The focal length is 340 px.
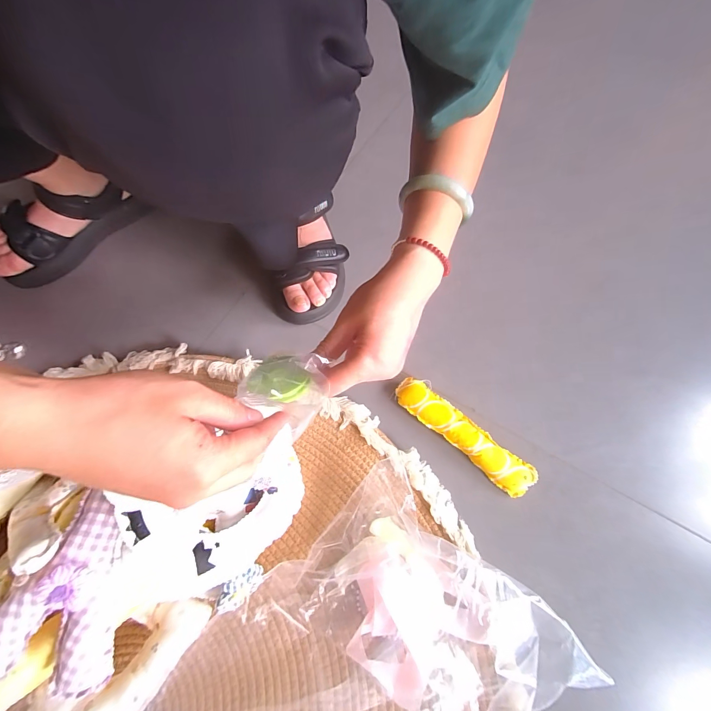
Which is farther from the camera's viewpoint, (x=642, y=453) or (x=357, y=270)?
(x=357, y=270)

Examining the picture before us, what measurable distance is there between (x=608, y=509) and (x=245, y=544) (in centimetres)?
44.0

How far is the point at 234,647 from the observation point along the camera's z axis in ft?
1.207

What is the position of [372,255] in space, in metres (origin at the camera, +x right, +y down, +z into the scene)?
(0.034, -0.199, 0.683)

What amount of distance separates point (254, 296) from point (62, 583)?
385 mm

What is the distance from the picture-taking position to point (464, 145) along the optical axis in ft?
1.007

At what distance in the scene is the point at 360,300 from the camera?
28.9 cm

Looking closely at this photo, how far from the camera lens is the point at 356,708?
35.2cm

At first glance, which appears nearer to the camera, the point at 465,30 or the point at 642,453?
the point at 465,30

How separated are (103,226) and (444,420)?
58.5 centimetres

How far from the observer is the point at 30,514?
1.119 ft

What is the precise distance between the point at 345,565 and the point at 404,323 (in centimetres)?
28.5

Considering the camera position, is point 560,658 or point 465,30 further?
point 560,658

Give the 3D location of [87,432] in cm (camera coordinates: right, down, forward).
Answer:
(-13.0, 3.7, 16.7)

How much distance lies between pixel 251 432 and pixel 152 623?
294mm

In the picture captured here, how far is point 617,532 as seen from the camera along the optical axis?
16.74 inches

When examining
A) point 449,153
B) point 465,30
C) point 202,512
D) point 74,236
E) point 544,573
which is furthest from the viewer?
point 74,236

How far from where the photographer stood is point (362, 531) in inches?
15.91

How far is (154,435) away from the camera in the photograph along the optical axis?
0.585ft

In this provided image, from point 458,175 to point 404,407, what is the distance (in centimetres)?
28.2

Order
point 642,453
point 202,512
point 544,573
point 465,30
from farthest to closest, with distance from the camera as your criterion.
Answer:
1. point 642,453
2. point 544,573
3. point 202,512
4. point 465,30

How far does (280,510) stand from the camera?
394mm

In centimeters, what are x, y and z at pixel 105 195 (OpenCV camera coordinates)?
(-36.5, -23.4, 50.1)
